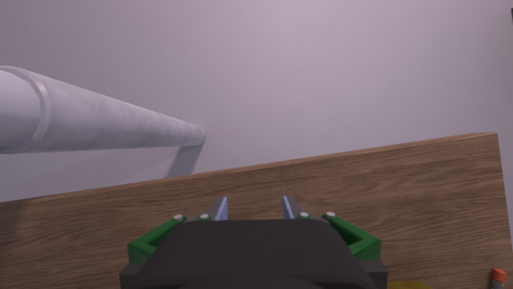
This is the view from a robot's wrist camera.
Prompt: To center the gripper on the spot at pixel (45, 238), go left or right?
Response: left

Prompt: How much more must the gripper move forward for its fingers to be level with the spot at pixel (45, 238) in cm?
Response: 5.9 cm

Prompt: how do i move the hand so it points straight at the spot at pixel (23, 113), left/right and up/down
Answer in cm.
Response: left 21.6 cm / up 7.0 cm

Prompt: lateral/vertical alignment correction for the spot at pixel (389, 282)
Answer in cm.
Response: right 15.5 cm / down 12.3 cm

Prompt: I want to point straight at the spot at pixel (45, 238). In my camera view, up or down?
Response: down

